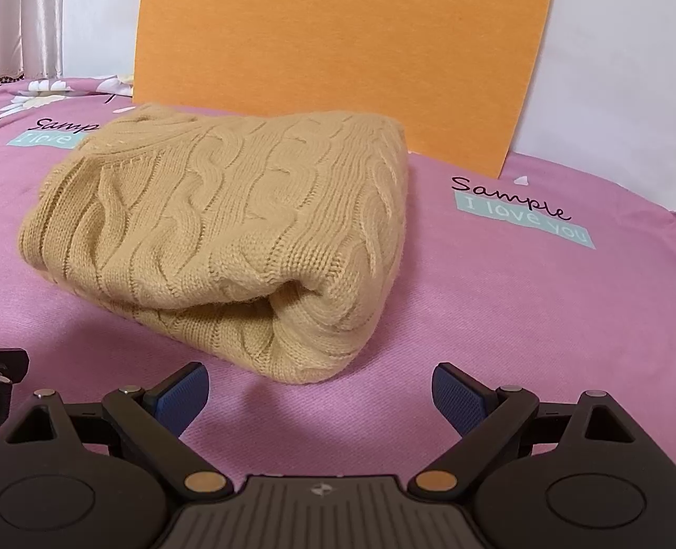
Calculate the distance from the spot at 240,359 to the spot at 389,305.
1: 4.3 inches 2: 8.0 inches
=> 1: 4.3 inches
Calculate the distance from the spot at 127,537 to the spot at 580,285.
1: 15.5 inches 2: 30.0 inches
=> 1: 15.5 inches
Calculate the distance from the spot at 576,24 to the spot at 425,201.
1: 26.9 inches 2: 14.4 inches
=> 2: 14.4 inches
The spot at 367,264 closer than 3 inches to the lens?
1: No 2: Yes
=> 1: No
